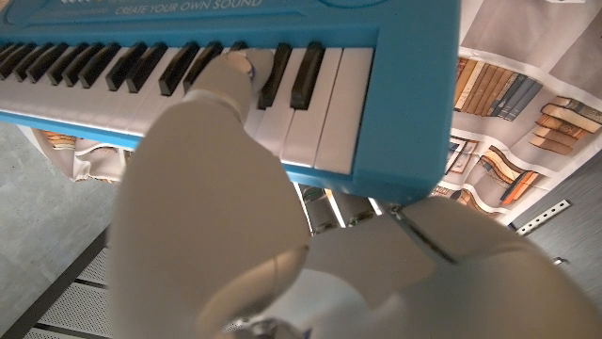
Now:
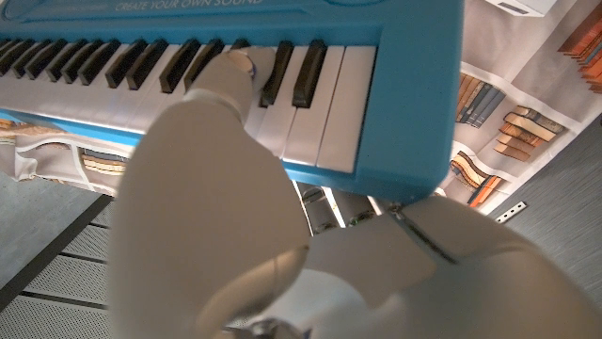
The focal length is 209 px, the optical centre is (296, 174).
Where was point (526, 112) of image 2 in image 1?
[566, 102]
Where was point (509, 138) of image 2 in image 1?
[547, 131]
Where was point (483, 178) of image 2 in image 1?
[517, 173]
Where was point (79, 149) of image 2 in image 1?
[125, 152]
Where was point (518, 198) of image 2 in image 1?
[561, 196]
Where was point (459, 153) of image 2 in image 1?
[490, 147]
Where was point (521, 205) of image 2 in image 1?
[564, 204]
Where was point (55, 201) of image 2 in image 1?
[101, 199]
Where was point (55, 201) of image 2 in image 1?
[101, 200]
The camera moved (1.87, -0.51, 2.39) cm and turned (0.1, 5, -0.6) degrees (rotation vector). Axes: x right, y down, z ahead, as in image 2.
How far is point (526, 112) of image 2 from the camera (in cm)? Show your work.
Match in image 1: (566, 102)
Lens distortion: small
With the camera's turn undone = (566, 102) rotated by (-0.1, -5, 0.6) degrees = (523, 112)
Parallax in x = 523 − 526 = -3 px, too small to triangulate
Estimated depth ≈ 47.1 cm
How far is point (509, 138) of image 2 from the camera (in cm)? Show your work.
Match in image 1: (547, 131)
Lens distortion: small
With the camera's turn undone = (547, 131) rotated by (-0.1, -5, 0.6) degrees = (507, 138)
Parallax in x = 507 − 509 = -2 px, too small to triangulate
Estimated depth ≈ 50.3 cm
